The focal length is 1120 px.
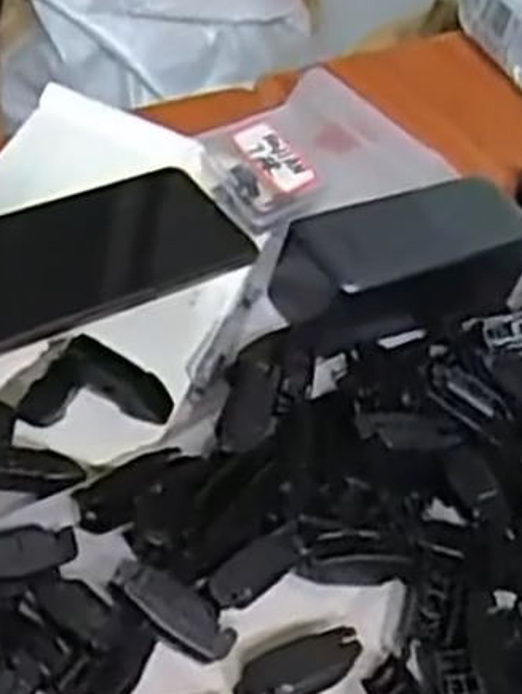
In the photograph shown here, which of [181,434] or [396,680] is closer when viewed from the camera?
[396,680]

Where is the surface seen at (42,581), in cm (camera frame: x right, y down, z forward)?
(-8.0, 8.6, 40.9)

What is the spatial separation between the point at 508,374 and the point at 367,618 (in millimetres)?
120

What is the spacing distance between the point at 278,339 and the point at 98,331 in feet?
0.272

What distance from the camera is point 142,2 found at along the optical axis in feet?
3.640

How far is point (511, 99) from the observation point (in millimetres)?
731

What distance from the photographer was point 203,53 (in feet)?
3.965

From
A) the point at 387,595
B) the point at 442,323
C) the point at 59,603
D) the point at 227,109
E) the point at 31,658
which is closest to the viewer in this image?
the point at 31,658

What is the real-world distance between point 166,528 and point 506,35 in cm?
44.8

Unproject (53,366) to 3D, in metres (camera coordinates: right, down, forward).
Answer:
(-0.090, 0.008, 0.478)

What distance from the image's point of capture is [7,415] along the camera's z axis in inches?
18.29

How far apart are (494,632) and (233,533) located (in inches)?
4.23

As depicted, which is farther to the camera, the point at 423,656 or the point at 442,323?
the point at 442,323

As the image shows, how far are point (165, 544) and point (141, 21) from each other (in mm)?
827

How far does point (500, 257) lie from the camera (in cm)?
55.4

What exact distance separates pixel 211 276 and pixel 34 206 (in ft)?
0.309

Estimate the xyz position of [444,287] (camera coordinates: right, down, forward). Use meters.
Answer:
(0.088, -0.029, 0.543)

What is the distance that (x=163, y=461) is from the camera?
0.443 m

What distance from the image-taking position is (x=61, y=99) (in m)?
0.588

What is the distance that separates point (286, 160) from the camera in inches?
22.72

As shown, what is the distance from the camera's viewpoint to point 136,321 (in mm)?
515

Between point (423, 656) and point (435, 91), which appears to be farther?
point (435, 91)

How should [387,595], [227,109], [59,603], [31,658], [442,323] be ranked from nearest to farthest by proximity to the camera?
[31,658]
[59,603]
[387,595]
[442,323]
[227,109]
